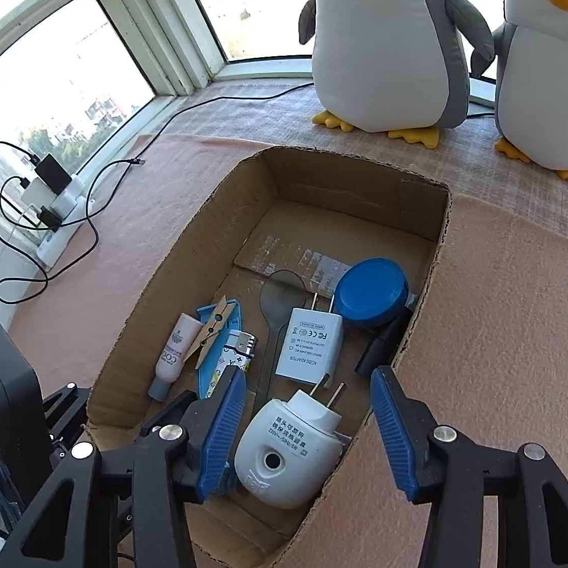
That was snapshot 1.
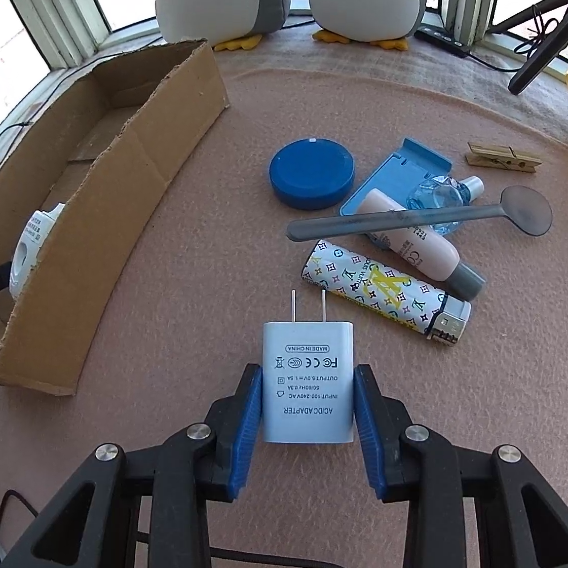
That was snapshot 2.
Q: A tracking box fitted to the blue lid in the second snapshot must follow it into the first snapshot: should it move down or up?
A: down
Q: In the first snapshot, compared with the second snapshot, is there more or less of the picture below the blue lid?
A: less
